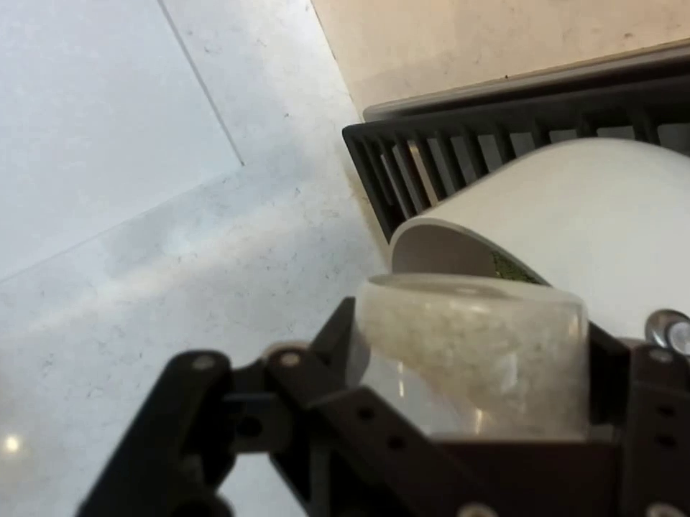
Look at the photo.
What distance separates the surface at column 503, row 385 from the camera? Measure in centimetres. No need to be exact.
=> 12 cm
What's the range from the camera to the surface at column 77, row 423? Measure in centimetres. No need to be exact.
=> 61 cm
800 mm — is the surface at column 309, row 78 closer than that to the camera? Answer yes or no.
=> yes
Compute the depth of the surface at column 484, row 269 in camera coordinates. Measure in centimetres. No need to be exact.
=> 35 cm
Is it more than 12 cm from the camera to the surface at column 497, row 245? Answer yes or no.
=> yes
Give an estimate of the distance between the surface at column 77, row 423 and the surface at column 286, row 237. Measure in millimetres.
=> 324 mm
